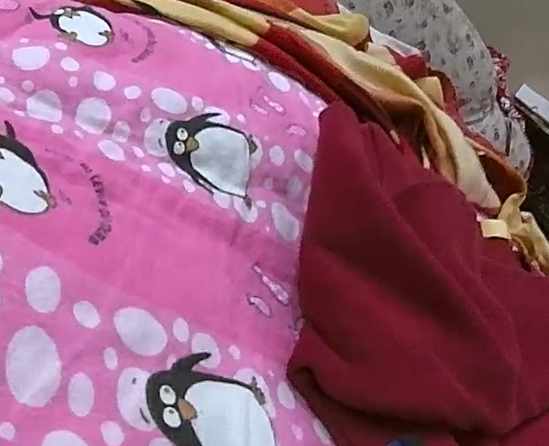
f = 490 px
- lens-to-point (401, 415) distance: 18.0 cm.
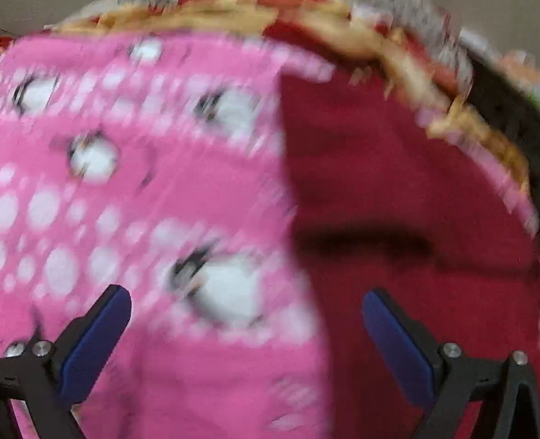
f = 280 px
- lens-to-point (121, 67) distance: 19.4 cm.
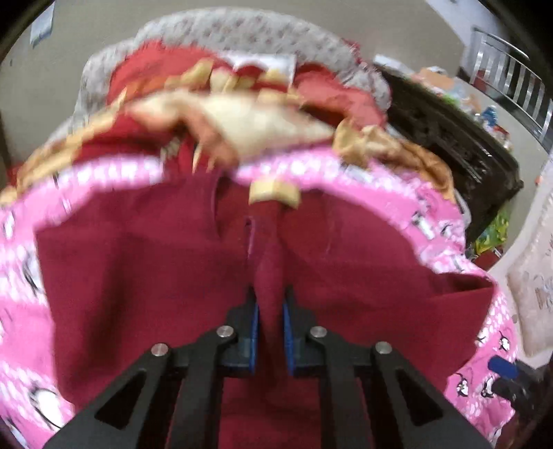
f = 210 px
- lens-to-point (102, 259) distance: 11.1 cm.
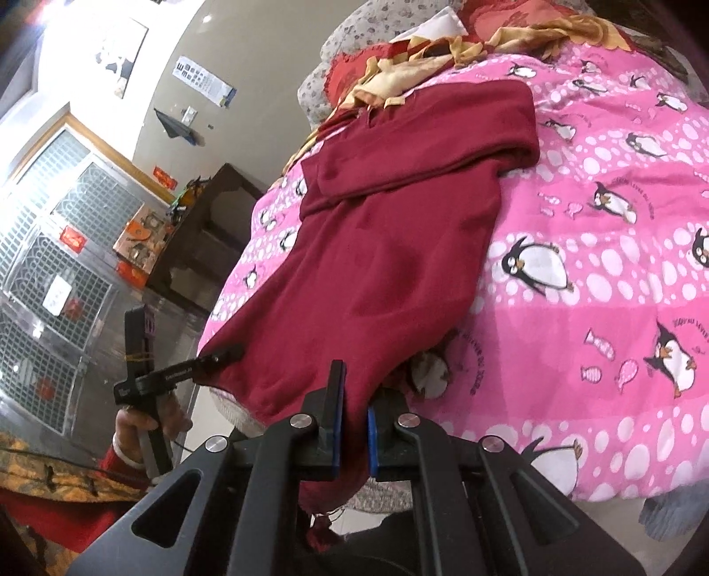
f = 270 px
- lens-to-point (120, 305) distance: 167.4 cm.
